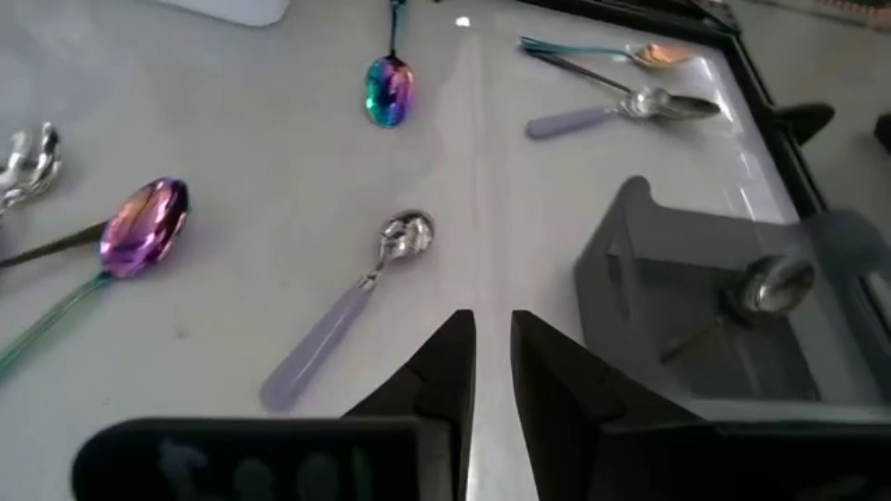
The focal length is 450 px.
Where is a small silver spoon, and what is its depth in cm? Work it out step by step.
Location: (407, 231)
Opposite edges: (262, 402), (425, 213)
Span in pixels = sqrt((425 - 262)^2 + (402 - 213)^2) = 250 px
Physical span ≈ 16.5 cm
Depth = focal length * physical span / span in pixels = 450 * 16.5 / 250 = 29.7 cm
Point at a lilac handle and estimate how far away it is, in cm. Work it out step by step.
Location: (295, 370)
Opposite edges: (266, 409), (362, 282)
Span in pixels = sqrt((362 - 266)^2 + (409 - 282)^2) = 159 px
Physical span ≈ 9.2 cm
Depth = focal length * physical span / span in pixels = 450 * 9.2 / 159 = 26.0 cm
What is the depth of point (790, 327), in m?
0.346
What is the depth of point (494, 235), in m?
0.341
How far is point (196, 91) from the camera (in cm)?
35.5
